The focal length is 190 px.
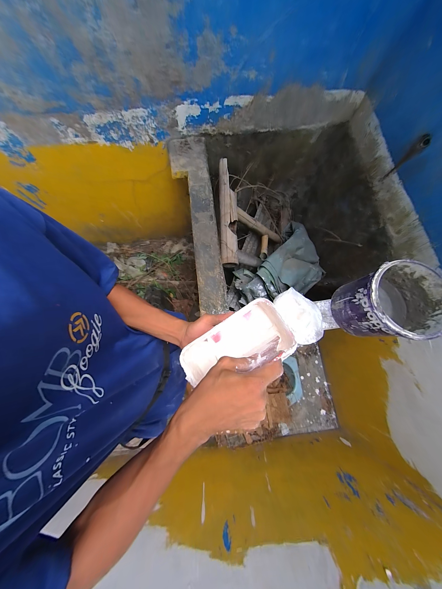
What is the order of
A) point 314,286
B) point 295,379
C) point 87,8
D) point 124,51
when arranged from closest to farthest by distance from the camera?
point 87,8, point 124,51, point 314,286, point 295,379

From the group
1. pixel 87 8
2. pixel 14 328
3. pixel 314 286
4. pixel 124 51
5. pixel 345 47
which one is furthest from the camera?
pixel 314 286

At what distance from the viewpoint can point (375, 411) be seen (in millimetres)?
846

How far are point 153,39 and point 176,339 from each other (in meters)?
0.821

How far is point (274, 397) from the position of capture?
1179mm

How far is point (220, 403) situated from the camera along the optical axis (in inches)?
8.70

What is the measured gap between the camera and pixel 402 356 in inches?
28.10

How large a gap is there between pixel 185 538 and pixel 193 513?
8.3 centimetres

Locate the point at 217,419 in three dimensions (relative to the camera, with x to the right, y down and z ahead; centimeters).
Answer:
(-0.5, 14.6, 22.1)

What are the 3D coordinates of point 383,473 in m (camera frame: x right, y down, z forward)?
(0.663, 0.727, 0.767)

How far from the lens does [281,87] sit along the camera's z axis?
0.663m

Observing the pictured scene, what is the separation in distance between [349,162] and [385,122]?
16.3 centimetres

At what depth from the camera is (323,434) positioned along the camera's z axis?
3.562ft

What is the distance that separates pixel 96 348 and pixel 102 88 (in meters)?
0.837

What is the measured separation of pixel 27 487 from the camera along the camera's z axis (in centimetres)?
18.0

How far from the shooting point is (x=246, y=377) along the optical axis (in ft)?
0.739

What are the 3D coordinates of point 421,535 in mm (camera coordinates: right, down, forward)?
(585, 704, 551)

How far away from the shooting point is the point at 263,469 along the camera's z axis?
905mm

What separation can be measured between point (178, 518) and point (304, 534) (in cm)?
45.3

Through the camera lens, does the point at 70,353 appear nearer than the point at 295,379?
Yes

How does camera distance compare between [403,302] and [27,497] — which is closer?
[27,497]

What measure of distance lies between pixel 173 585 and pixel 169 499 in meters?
0.295

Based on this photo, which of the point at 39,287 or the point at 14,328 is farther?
the point at 39,287
